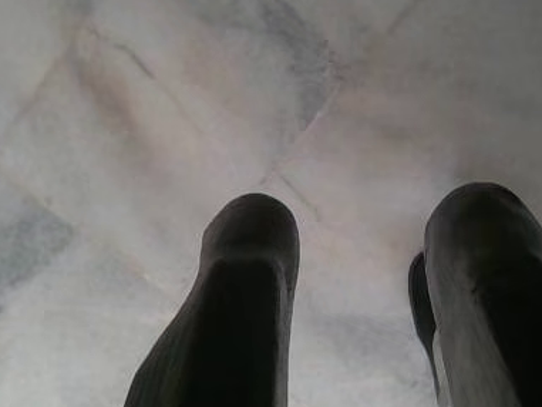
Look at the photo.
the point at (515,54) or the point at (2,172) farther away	The point at (2,172)
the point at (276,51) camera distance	24.2in
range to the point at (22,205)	26.7in
